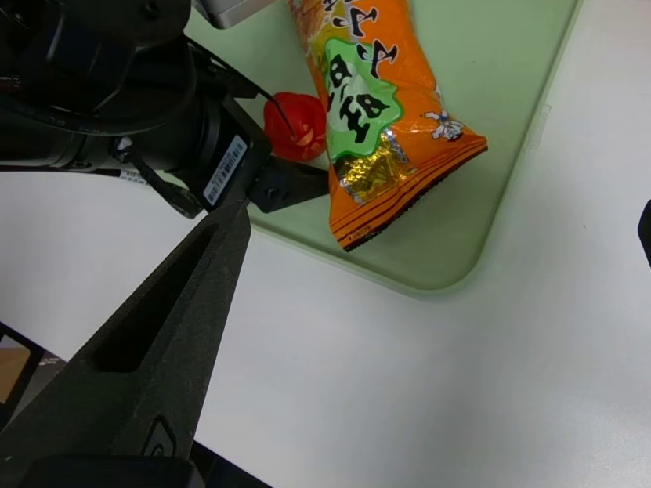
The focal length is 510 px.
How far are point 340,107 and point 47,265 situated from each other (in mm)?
285

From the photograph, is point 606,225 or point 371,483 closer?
point 606,225

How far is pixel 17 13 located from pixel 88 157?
0.213ft

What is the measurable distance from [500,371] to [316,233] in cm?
14.6

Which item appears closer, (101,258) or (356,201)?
(356,201)

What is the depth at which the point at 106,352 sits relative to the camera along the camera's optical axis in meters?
0.08

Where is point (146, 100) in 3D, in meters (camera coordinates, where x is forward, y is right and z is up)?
(0.225, -0.074, 0.060)

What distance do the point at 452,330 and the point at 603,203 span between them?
4.55 inches

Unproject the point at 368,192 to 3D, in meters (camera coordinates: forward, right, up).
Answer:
(0.299, 0.026, 0.030)

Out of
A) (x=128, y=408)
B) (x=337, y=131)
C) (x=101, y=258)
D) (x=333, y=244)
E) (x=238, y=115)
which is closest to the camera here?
(x=128, y=408)

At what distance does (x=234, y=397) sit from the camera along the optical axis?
1.128 feet

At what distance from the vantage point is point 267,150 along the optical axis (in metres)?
0.26

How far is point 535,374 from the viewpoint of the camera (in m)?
0.27

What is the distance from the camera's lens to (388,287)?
31.5 centimetres

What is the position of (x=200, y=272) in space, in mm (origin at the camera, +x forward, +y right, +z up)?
(98, -23, -5)

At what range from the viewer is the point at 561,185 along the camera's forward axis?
0.941 feet

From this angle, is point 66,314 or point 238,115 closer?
point 238,115

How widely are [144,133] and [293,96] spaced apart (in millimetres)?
126

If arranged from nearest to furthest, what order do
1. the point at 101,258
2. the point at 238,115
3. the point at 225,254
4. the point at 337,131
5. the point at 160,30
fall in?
the point at 225,254 → the point at 160,30 → the point at 238,115 → the point at 337,131 → the point at 101,258

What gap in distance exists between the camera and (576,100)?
11.57 inches

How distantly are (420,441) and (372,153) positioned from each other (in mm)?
167

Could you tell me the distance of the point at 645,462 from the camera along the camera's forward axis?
0.788 feet

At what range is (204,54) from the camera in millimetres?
268
